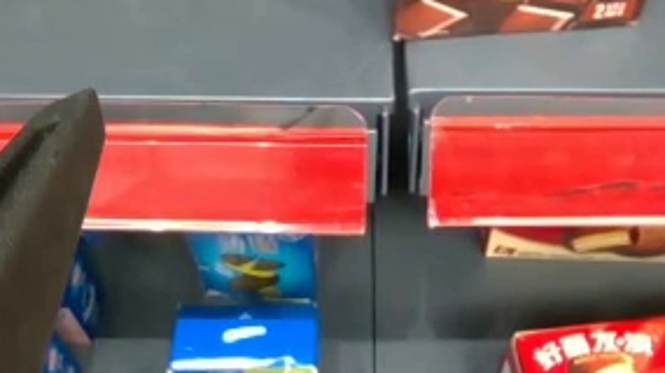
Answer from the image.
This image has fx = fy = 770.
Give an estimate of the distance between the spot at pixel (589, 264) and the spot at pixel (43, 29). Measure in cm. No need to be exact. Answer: 58
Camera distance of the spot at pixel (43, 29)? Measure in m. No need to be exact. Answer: 0.29
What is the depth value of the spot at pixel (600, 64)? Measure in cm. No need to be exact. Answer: 29
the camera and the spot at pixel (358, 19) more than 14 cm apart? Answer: Yes.
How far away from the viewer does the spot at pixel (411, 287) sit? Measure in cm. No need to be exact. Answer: 72
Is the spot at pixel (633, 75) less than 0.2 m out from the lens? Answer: No.
